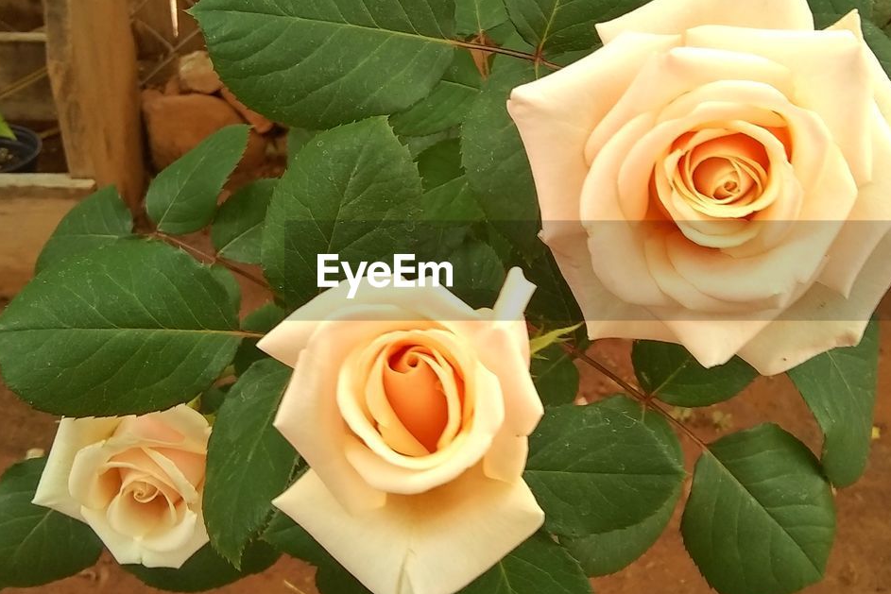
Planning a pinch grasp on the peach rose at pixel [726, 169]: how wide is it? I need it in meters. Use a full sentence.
A grasp on the peach rose at pixel [726, 169] requires a jaw opening of about 0.090 m.
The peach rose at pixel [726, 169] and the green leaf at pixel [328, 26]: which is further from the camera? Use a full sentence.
When the peach rose at pixel [726, 169] and the green leaf at pixel [328, 26] are compared by camera distance, the farther is the green leaf.
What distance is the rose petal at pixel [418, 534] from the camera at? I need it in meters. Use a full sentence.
The rose petal at pixel [418, 534] appears at a camera distance of 0.318 m.
